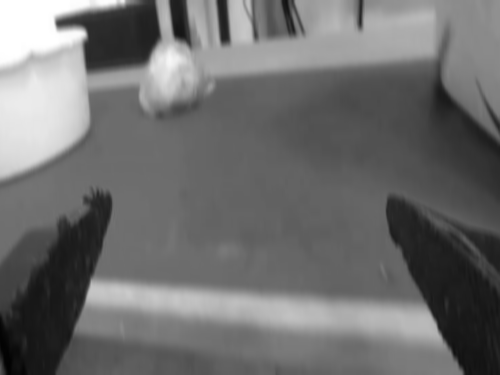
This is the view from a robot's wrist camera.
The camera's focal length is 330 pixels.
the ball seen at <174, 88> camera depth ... 0.44 metres
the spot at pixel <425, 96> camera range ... 0.41 metres
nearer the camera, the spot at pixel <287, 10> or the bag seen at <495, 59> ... The bag seen at <495, 59>
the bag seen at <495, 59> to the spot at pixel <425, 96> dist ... 0.19 metres
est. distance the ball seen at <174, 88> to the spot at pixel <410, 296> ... 0.35 metres
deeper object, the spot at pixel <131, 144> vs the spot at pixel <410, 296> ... The spot at pixel <131, 144>
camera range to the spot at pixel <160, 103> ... 0.45 metres
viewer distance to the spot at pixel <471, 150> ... 0.31 metres
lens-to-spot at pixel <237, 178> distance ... 0.32 metres
